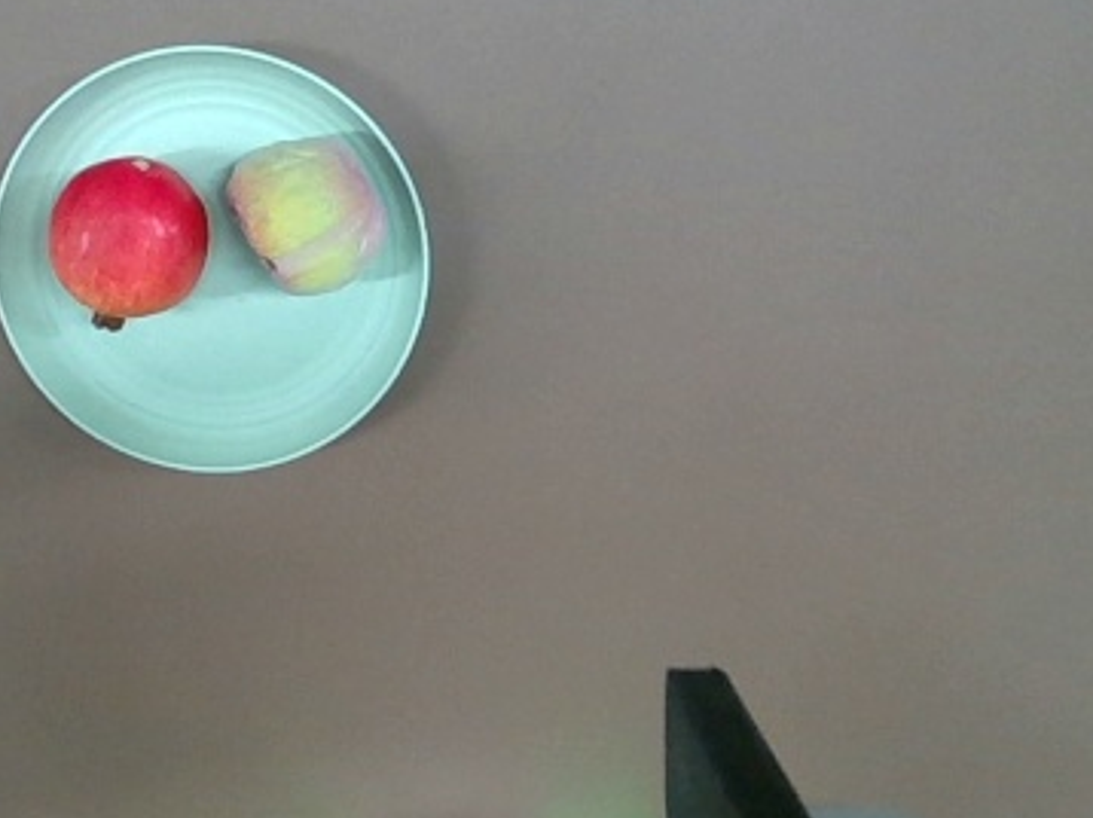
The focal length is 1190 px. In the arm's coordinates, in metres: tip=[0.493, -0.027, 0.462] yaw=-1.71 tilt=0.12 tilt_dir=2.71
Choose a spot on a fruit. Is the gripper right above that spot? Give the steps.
Fruit: pixel (126, 224)
Where the gripper would land: (395, 175)
Offset right in the picture: about -0.124 m
Offset up in the picture: about -0.013 m
Picture right, in the arm's axes = (cos(yaw), sin(yaw)) = (cos(-1.71), sin(-1.71)) = (-0.139, -0.990)
Picture up, in the arm's axes = (-sin(yaw), cos(yaw)) = (0.990, -0.139)
Move = offset right * picture right + offset up * picture up = -0.124 * (-0.139, -0.990) + (-0.013) * (0.990, -0.139) = (0.004, 0.125) m
Goal = tip + move = (0.493, -0.027) + (0.004, 0.125) = (0.497, 0.098) m
Distance to move = sqrt(0.004^2 + 0.125^2) = 0.125 m
Lined up (within 0.02 m)? 0.125 >= 0.02, so no
